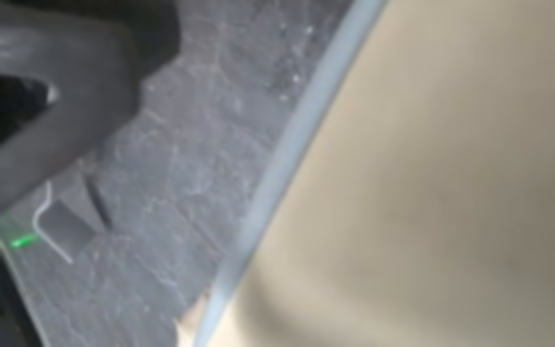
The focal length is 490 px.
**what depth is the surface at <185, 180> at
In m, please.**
approximately 0.201 meters

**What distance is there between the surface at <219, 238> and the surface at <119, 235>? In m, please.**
approximately 0.073 meters

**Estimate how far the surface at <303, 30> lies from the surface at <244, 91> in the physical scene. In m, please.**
approximately 0.031 meters

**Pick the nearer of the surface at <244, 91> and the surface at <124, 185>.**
the surface at <244, 91>

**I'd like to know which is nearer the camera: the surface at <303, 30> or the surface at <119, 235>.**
the surface at <303, 30>

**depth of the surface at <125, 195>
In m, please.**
approximately 0.230 meters

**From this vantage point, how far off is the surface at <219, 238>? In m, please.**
approximately 0.193 meters

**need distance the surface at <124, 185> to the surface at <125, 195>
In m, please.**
approximately 0.005 meters

